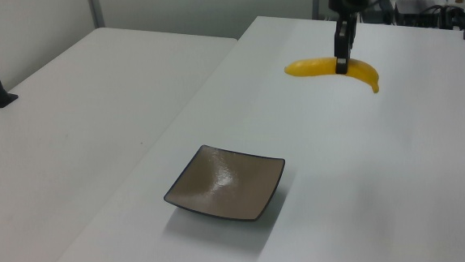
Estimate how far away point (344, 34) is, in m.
0.916
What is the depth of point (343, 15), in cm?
92.3
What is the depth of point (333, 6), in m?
0.931
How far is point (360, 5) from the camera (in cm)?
91.3
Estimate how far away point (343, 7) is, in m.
0.917
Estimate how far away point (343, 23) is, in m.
0.932
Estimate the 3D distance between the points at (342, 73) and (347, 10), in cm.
13.5
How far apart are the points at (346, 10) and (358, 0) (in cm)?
2.7
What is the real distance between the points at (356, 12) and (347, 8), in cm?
1.8
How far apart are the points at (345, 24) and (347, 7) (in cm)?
3.2
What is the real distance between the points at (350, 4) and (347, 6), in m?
0.005
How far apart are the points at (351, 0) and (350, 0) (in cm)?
0.3
